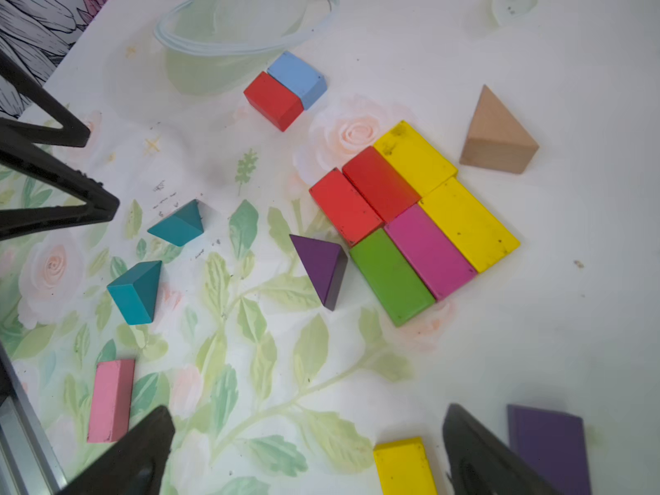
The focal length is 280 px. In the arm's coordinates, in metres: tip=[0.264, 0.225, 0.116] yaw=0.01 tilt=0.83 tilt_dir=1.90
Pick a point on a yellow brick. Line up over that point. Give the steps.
Yellow brick: at (404, 467)
Going straight down, the gripper lands at: (357, 385)
Gap right in the picture ≈ 0.028 m
Gap up in the picture ≈ -0.038 m
Picture right, in the arm's axes = (cos(yaw), sin(yaw)) = (cos(0.01), sin(0.01)) = (1.000, 0.010)
Picture up, in the arm's axes = (-sin(yaw), cos(yaw)) = (-0.010, 1.000)
Move = gap right × picture right + gap up × picture up = 0.028 × (1.000, 0.010) + (-0.038) × (-0.010, 1.000) = (0.028, -0.038) m
Goal = tip + move = (0.264, 0.225) + (0.028, -0.038) = (0.292, 0.187) m
Length of the move = √(0.028² + (-0.038)²) = 0.047 m
Already lined up (within 0.02 m)? 0.047 ≥ 0.02, so no
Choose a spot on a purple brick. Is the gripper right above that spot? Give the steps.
Purple brick: at (548, 450)
Going straight down, the gripper lands at: (357, 385)
Gap right in the picture ≈ 0.100 m
Gap up in the picture ≈ -0.023 m
Picture right, in the arm's axes = (cos(yaw), sin(yaw)) = (cos(0.01), sin(0.01)) = (1.000, 0.010)
Picture up, in the arm's axes = (-sin(yaw), cos(yaw)) = (-0.010, 1.000)
Move = gap right × picture right + gap up × picture up = 0.100 × (1.000, 0.010) + (-0.023) × (-0.010, 1.000) = (0.100, -0.022) m
Goal = tip + move = (0.264, 0.225) + (0.100, -0.022) = (0.364, 0.203) m
Length of the move = √(0.100² + (-0.022)²) = 0.102 m
Lined up (within 0.02 m)? 0.102 ≥ 0.02, so no
